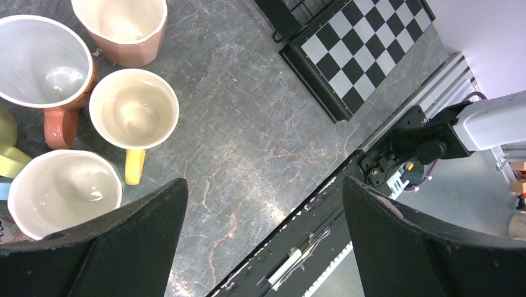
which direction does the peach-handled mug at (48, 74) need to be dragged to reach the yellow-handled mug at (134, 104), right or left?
Right

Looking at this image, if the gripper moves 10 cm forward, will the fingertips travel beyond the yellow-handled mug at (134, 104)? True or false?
False

